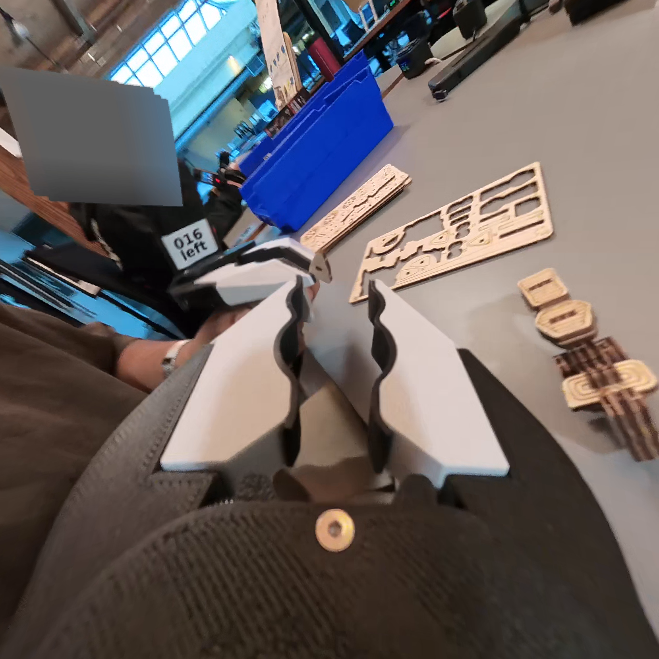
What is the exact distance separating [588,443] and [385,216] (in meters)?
0.300

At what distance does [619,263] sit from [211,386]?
0.643ft

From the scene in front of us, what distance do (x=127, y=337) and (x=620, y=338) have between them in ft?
1.469

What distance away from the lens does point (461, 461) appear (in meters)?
0.065

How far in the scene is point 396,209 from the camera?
1.164 feet

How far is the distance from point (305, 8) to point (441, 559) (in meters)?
1.927

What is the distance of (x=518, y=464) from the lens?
0.064 metres

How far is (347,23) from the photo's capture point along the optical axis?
15.189 feet

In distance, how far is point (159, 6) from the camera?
442.3 cm

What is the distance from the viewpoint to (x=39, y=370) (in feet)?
0.814

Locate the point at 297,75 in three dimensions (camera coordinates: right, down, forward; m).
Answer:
(-0.111, -0.877, 1.047)

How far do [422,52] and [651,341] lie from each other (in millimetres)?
783

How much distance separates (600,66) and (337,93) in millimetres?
499

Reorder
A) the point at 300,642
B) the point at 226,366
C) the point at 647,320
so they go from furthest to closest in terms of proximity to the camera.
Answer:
the point at 647,320 > the point at 226,366 > the point at 300,642

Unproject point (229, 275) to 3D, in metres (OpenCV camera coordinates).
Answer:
(-0.059, -0.032, 0.186)

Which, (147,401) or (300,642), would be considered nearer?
(300,642)

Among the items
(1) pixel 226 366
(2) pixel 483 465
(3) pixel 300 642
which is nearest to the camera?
(3) pixel 300 642

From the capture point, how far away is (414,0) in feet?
5.956

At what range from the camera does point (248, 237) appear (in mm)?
803

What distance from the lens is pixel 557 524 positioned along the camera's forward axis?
0.184 feet

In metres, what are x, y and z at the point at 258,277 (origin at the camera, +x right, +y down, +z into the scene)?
(-0.038, -0.029, 0.172)

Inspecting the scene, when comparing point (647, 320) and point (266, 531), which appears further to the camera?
point (647, 320)
